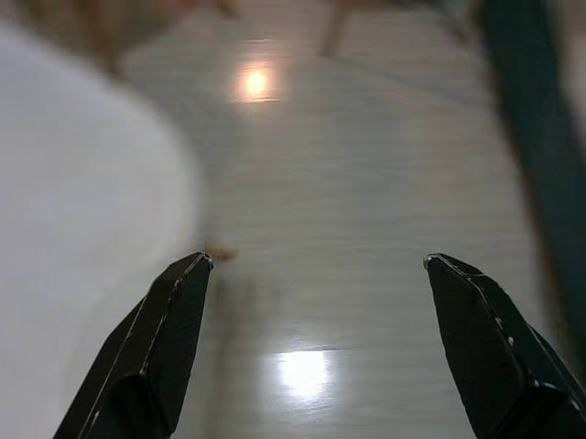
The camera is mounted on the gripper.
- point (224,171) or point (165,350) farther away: point (224,171)
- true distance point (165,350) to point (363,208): 78.6 centimeters
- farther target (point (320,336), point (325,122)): point (325,122)
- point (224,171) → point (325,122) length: 28.1 centimeters
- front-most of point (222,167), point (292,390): point (292,390)
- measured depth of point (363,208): 84.0 centimeters
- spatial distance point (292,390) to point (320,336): 12.0 centimeters
